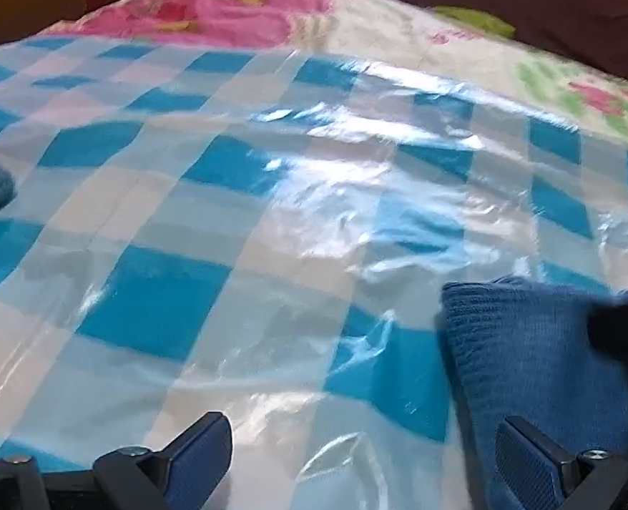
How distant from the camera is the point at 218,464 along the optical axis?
12.6 centimetres

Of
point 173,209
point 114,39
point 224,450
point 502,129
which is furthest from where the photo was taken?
point 114,39

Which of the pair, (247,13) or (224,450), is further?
(247,13)

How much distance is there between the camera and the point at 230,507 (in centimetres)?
15.5

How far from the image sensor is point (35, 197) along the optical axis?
279 mm

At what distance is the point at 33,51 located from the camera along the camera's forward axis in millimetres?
503

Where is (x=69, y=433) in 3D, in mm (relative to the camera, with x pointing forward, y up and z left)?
(170, -62, 90)

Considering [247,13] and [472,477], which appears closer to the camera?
[472,477]

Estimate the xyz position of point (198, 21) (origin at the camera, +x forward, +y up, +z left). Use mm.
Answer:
(661, 315, 160)

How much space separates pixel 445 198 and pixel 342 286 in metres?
0.135

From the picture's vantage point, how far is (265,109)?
423mm

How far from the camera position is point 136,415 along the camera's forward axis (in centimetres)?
18.0

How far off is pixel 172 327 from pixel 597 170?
40.8 centimetres

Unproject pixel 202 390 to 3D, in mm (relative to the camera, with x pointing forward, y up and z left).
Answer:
(193, -50, 43)

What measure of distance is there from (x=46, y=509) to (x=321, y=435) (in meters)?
0.122

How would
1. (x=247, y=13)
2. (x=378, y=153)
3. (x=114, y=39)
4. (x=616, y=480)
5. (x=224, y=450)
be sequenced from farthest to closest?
(x=247, y=13), (x=114, y=39), (x=378, y=153), (x=224, y=450), (x=616, y=480)

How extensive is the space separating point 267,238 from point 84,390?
11.6 cm

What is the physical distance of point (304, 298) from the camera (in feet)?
0.777

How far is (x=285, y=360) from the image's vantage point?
0.209m

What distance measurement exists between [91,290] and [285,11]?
26.53 inches

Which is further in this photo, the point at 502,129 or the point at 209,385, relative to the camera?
the point at 502,129

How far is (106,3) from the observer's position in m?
1.901
